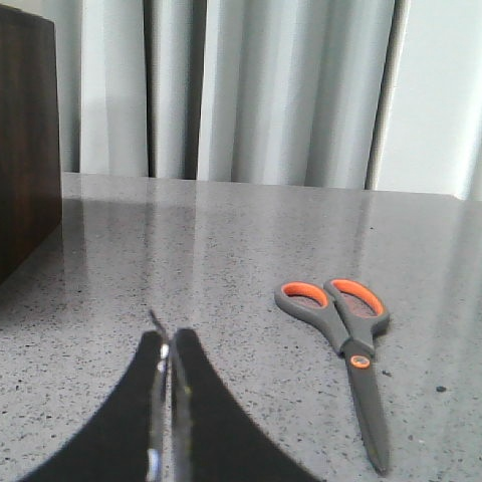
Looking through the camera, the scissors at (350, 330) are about 327 mm away.
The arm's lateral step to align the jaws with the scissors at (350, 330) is 120 mm right.
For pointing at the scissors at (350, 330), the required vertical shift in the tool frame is down.
